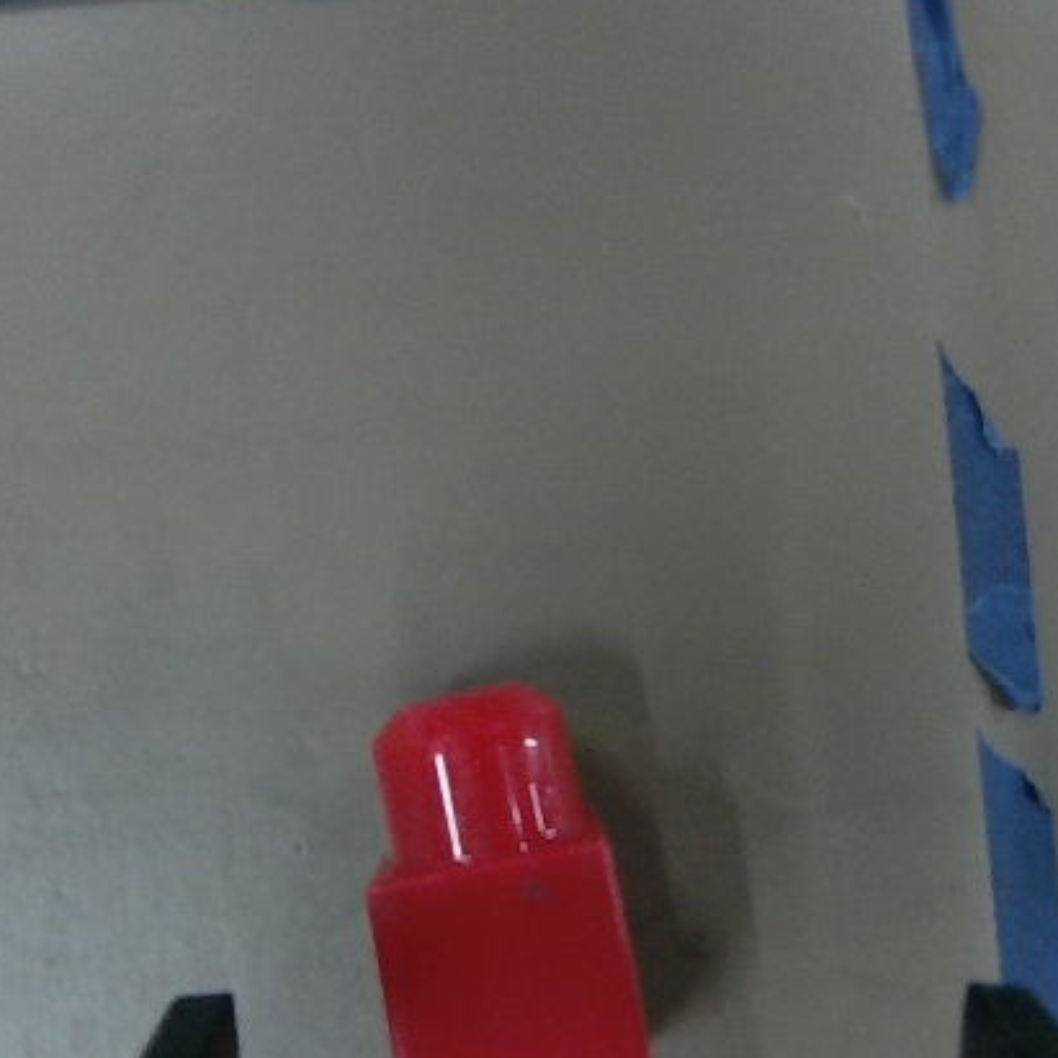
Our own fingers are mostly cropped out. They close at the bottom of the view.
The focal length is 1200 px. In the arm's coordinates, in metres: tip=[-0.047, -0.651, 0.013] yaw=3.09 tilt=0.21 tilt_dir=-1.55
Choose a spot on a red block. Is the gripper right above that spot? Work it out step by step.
Red block: at (508, 971)
Where the gripper would land: (592, 1017)
Offset right in the picture ≈ -0.011 m
Offset up in the picture ≈ 0.009 m
Picture right, in the arm's axes = (cos(yaw), sin(yaw)) = (cos(3.09), sin(3.09)) = (-0.999, 0.052)
Picture up, in the arm's axes = (-sin(yaw), cos(yaw)) = (-0.052, -0.999)
Move = offset right * picture right + offset up * picture up = -0.011 * (-0.999, 0.052) + 0.009 * (-0.052, -0.999) = (0.011, -0.010) m
Goal = tip + move = (-0.047, -0.651) + (0.011, -0.010) = (-0.036, -0.661) m
Length of the move = sqrt(0.011^2 + (-0.010)^2) = 0.015 m
Lined up (within 0.02 m)? 0.015 < 0.02, so yes
